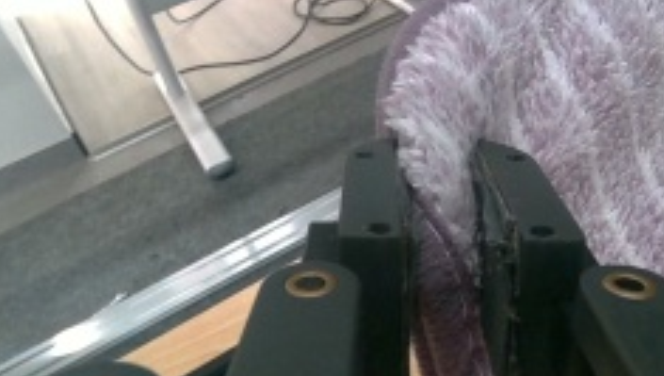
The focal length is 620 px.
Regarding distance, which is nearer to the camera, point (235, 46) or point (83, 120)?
point (83, 120)

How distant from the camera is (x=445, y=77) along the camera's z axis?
10.9cm

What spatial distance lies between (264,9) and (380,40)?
461 millimetres

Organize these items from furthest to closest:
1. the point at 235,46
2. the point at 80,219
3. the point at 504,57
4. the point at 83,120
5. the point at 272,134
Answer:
1. the point at 235,46
2. the point at 83,120
3. the point at 272,134
4. the point at 80,219
5. the point at 504,57

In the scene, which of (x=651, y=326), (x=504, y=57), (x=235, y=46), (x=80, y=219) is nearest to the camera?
(x=651, y=326)

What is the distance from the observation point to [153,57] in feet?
5.29

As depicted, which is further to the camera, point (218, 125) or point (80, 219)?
point (218, 125)

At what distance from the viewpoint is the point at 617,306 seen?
2.66 inches

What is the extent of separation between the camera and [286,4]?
2.05 m

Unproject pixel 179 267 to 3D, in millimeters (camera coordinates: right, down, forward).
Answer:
(-313, 166, 1314)

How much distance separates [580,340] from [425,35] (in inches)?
2.57

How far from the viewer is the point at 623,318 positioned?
0.07 meters

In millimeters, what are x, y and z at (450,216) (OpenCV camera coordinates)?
(19, 4, 96)

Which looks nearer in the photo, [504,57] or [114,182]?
[504,57]

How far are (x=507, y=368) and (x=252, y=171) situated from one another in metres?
1.43

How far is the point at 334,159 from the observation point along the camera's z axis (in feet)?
4.83

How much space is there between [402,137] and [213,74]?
1.78 m

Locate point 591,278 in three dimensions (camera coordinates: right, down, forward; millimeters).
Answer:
(32, 11, 73)

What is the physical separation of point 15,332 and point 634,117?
4.468 ft

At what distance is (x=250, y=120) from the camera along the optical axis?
64.38 inches

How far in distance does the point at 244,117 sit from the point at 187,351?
1274mm

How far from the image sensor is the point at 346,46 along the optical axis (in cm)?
181.3

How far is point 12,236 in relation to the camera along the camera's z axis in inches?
57.81
